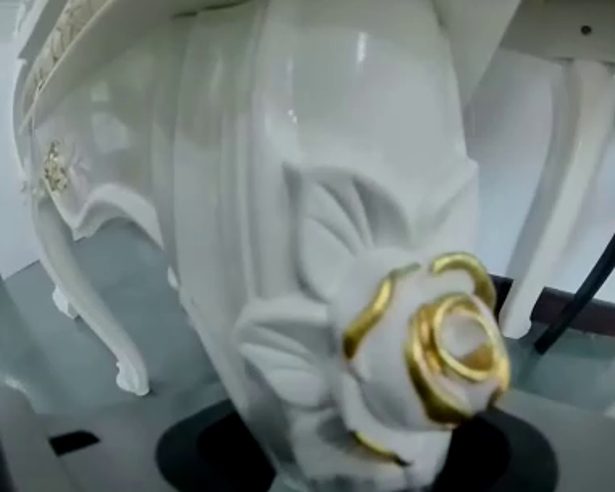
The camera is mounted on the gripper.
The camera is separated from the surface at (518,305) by 14 inches.
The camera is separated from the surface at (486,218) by 16 inches.
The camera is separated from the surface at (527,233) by 15 inches.
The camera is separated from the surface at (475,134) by 14 inches.
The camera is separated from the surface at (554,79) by 9 inches.
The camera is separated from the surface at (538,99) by 11 inches.
